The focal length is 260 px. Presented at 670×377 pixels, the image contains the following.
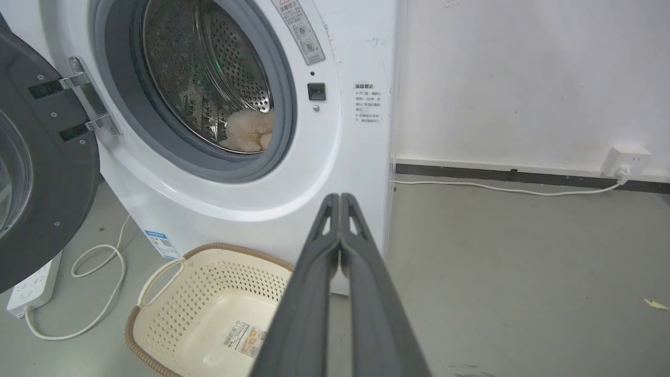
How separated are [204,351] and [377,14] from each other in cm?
67.5

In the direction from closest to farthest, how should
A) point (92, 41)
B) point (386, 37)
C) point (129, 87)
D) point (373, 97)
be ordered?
point (386, 37) < point (373, 97) < point (92, 41) < point (129, 87)

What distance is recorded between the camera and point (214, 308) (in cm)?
61.2

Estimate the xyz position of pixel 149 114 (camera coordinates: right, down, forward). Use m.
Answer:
(-0.340, -0.133, 0.470)

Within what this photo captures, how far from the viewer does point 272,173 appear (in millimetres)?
440

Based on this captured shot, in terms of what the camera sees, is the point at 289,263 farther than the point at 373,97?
Yes

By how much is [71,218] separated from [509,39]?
106.1 centimetres

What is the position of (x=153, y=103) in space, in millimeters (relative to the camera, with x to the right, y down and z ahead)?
(-346, -161, 489)

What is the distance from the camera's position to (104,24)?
13.76 inches

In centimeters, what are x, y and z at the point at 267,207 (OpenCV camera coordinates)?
(-12.4, 4.1, 49.0)

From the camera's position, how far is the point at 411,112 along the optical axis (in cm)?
83.6

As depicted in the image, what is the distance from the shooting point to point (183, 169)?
0.492m

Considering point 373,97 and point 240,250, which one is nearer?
point 373,97

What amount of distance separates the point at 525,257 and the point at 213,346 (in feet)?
2.566

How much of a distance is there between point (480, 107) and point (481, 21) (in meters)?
0.232

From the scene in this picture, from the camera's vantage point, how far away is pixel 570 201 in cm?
78.3

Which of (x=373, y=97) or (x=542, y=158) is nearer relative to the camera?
(x=373, y=97)

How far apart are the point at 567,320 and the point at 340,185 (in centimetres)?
58.5

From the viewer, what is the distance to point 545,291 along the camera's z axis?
57.7cm

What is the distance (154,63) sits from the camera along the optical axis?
0.475 metres

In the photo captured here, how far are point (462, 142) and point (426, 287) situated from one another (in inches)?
19.66

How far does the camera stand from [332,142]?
1.194 ft

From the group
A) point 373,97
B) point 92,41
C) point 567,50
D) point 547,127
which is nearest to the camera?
point 373,97
